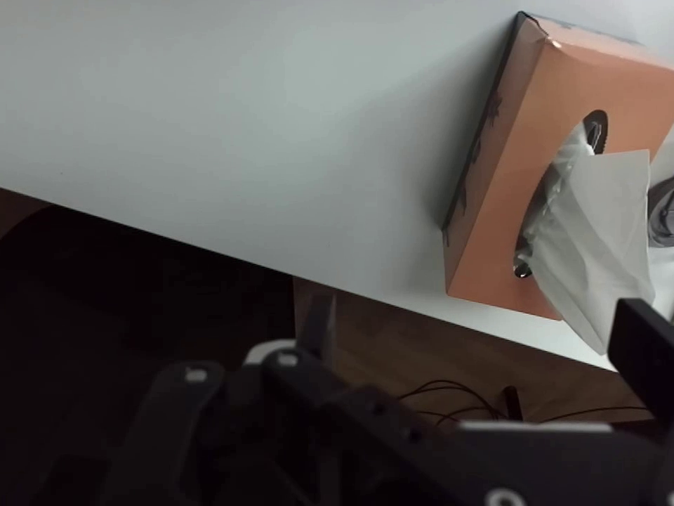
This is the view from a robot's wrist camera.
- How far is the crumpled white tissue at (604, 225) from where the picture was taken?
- 13.9 in
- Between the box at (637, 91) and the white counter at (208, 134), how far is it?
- 15.9 in
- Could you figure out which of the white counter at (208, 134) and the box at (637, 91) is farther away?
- The white counter
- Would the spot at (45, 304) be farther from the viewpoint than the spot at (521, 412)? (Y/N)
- N
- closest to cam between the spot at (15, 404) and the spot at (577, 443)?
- The spot at (577, 443)
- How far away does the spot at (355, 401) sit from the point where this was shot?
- 3.7 in
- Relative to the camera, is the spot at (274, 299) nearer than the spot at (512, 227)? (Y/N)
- N
